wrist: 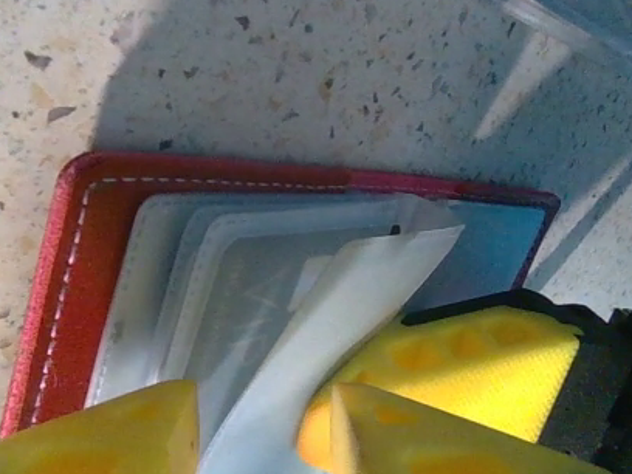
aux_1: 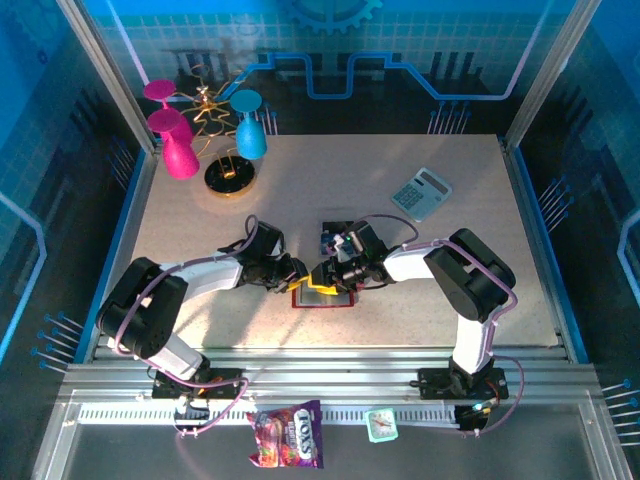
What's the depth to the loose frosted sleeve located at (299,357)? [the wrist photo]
About 0.120 metres.
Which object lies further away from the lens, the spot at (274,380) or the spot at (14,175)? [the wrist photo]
The spot at (274,380).
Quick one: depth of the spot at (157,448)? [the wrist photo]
About 0.070 metres.
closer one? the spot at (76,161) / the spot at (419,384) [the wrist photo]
The spot at (76,161).
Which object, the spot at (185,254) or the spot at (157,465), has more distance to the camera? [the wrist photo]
The spot at (185,254).
